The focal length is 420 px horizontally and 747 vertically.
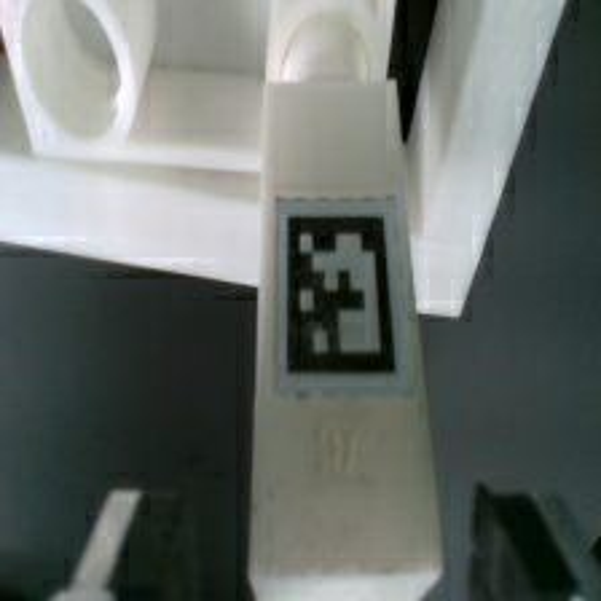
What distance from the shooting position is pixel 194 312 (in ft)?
0.631

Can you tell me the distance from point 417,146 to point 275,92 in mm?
66

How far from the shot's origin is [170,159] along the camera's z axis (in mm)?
128

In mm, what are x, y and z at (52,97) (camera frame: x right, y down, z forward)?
(-72, -32, 122)

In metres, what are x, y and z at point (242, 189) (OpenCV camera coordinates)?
(-0.019, -0.019, 0.132)

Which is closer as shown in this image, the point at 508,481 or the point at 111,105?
the point at 111,105

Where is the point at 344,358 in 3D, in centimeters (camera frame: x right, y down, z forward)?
(0.7, 0.7, 7.9)

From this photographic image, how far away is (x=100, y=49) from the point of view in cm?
13.8

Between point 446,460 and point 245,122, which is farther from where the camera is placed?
point 446,460

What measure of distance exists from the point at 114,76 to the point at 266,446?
99mm

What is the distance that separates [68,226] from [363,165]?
0.096m

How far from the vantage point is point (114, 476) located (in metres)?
0.245

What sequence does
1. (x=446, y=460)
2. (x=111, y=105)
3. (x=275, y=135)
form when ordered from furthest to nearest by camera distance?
(x=446, y=460) → (x=111, y=105) → (x=275, y=135)

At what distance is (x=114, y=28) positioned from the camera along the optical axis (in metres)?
0.110

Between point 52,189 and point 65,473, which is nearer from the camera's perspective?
point 52,189

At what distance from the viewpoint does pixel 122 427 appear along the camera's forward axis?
22.6 cm

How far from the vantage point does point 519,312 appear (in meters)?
0.195

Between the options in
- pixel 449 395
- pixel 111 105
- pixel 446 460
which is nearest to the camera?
pixel 111 105

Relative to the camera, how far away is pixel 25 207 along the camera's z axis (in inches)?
5.13

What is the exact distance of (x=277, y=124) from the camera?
9.5cm

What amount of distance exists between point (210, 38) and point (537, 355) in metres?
0.171

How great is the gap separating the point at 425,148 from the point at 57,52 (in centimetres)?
11.4
